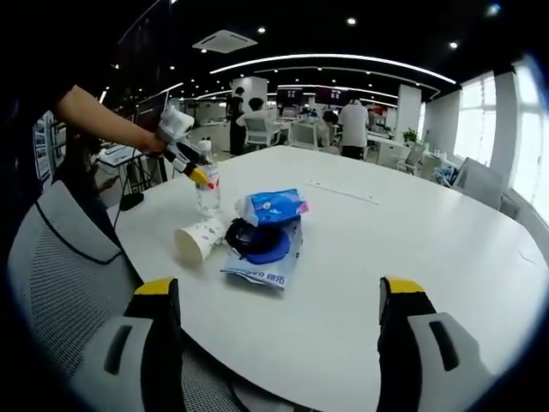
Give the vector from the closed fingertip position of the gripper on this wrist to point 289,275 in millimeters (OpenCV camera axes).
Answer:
(7, 65, 155)

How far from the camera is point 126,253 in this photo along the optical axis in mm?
279

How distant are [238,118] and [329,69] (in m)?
3.699

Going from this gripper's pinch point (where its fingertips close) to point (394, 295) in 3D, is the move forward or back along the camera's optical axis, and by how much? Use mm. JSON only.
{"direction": "back", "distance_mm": 56}

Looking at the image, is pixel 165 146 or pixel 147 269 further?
pixel 165 146

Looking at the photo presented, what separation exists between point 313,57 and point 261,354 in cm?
526.8

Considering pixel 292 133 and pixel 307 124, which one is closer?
pixel 307 124

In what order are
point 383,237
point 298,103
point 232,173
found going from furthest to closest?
point 298,103, point 232,173, point 383,237

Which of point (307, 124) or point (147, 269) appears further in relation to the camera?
point (307, 124)

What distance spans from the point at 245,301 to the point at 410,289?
226 millimetres

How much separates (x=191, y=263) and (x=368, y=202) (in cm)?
53.5

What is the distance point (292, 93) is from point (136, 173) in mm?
3262

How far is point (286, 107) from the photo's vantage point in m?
3.556

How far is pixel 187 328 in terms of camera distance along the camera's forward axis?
0.180m

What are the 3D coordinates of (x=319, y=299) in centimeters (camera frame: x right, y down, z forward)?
(6.2, 14.7, 24.2)

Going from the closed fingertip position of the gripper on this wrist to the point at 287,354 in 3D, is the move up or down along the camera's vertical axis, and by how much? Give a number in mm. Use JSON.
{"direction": "down", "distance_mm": 129}

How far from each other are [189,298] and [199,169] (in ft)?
0.875

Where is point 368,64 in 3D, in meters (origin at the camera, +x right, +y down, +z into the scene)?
(2.520, -3.863, 3.499)

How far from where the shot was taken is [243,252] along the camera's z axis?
1.025 feet

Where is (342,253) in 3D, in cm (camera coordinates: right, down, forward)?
(12.8, 10.1, 33.6)

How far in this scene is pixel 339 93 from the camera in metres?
2.803

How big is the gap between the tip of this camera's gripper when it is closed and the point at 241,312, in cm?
14.8

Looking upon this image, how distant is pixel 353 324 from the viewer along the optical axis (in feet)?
0.651

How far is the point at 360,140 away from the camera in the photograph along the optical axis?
2.489 metres

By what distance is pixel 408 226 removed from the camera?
421 mm

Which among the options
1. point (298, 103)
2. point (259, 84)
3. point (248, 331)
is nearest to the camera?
point (248, 331)

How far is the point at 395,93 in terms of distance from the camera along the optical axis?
426.0 centimetres
